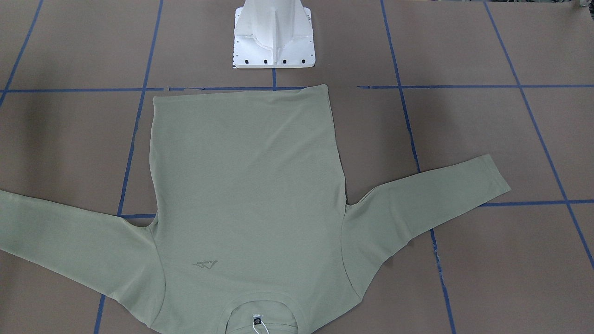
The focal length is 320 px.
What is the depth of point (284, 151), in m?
0.905
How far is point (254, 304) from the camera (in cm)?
73.5
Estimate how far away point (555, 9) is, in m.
1.205
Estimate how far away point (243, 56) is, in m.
1.028
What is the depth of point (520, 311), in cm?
75.6
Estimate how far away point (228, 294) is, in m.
0.746
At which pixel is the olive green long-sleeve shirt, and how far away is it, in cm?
(254, 221), 81.6 cm
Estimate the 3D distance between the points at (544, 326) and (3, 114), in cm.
152.5
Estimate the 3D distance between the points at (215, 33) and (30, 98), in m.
0.584
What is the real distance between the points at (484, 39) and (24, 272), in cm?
152.3
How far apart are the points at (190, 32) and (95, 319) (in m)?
0.880
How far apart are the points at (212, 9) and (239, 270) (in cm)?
89.7
